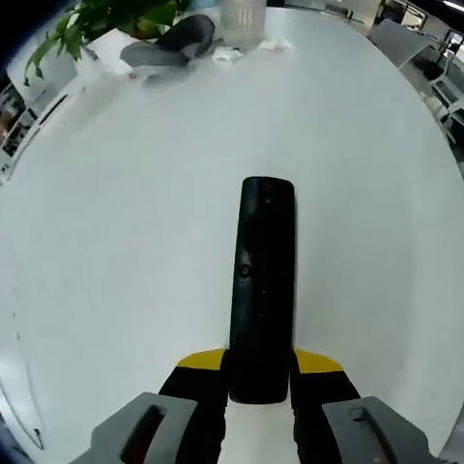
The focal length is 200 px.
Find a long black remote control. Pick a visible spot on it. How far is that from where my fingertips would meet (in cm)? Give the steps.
Where the fingertips would meet: pixel (257, 328), depth ≈ 12.4 cm
Long black remote control: pixel (264, 275), depth ≈ 12.0 cm
Ahead = object depth - fingertip depth = 12.0 - 12.4 = -0.4 cm
Right of the fingertips ≈ 0.4 cm
Down from the fingertips ≈ -3.5 cm
Total distance = √(ahead² + right² + down²) = √((-0.4)² + 0.4² + (-3.5)²) = 3.5 cm
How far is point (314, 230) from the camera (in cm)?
14.3
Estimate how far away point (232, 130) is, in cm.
16.6
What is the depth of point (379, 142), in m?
0.170
